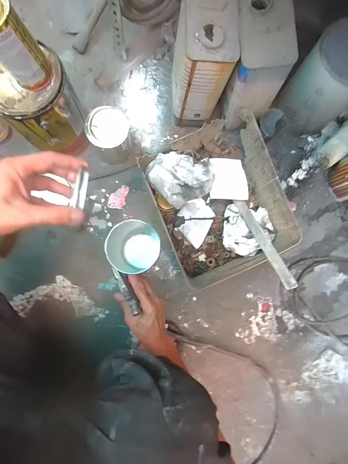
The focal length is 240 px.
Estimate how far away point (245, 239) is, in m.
0.58
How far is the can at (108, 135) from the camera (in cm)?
60.5
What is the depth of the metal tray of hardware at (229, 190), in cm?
60.8
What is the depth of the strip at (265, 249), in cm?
55.7
